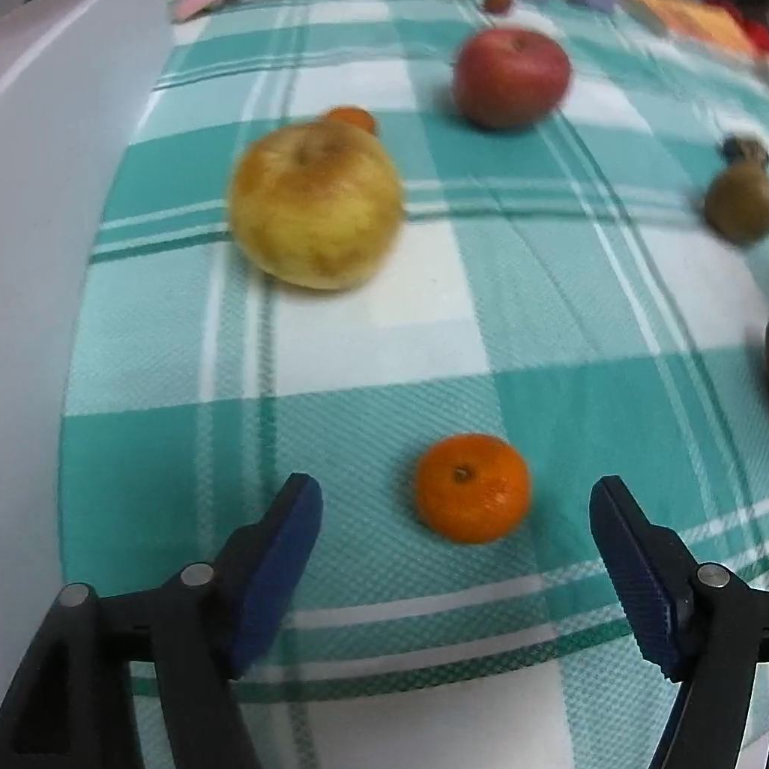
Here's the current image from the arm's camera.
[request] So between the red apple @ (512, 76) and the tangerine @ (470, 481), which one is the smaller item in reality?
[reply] tangerine
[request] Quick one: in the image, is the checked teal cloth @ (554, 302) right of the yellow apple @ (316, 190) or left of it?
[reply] right
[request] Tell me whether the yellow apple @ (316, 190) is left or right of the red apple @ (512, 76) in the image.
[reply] left
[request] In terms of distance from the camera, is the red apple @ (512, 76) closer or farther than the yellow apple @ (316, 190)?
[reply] farther
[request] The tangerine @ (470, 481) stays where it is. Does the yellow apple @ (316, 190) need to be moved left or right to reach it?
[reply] right
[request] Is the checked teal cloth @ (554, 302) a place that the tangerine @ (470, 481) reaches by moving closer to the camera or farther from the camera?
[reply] farther
